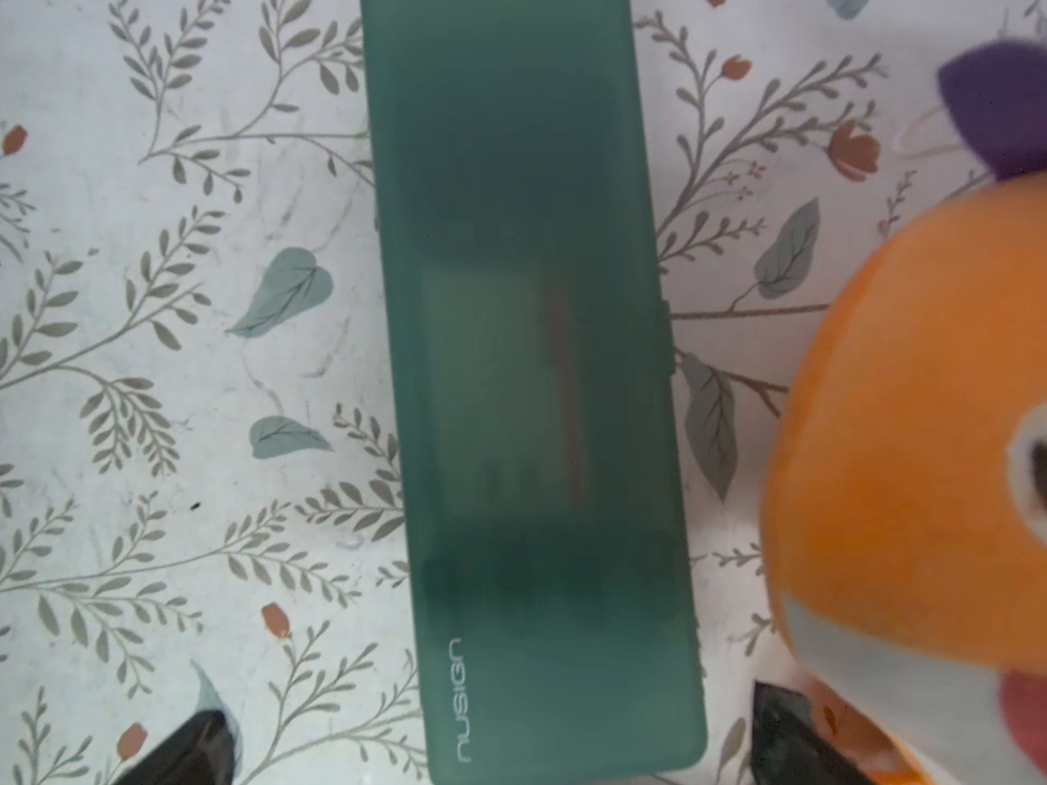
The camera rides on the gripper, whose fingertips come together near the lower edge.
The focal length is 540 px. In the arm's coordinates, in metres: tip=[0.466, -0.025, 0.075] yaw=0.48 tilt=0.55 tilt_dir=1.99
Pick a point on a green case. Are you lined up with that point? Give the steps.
Green case: pixel (560, 686)
Spot straight below the gripper: (490, 673)
Gap right in the image ≈ 0.018 m
Gap up in the image ≈ -0.003 m
Image right, in the arm's axes = (cos(yaw), sin(yaw)) = (cos(0.48), sin(0.48)) = (0.887, 0.462)
Image up, in the arm's axes = (-sin(yaw), cos(yaw)) = (-0.462, 0.887)
Move = gap right · image right + gap up · image up = 0.018 · (0.887, 0.462) + (-0.003) · (-0.462, 0.887) = (0.017, 0.006) m
Goal = tip + move = (0.466, -0.025) + (0.017, 0.006) = (0.483, -0.019) m
Length of the move = √(0.017² + 0.006²) = 0.018 m
Lined up (within 0.02 m)? 0.018 < 0.02, so yes
